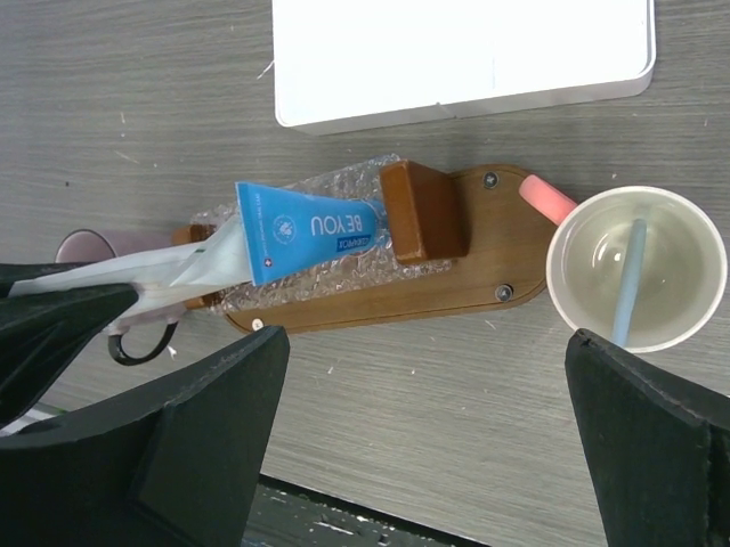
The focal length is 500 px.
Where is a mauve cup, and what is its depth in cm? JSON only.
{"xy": [90, 245], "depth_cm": 41.8}
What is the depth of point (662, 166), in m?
0.323
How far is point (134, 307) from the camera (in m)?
0.257
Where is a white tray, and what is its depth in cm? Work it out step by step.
Pixel: (382, 62)
Endpoints: (274, 67), (651, 67)
Apparent size = 651 - 274 = 377 px
True size ~ 27.1 cm
Depth = focal length * true size / apparent size = 500 * 27.1 / 377 = 35.9 cm
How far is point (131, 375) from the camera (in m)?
0.526
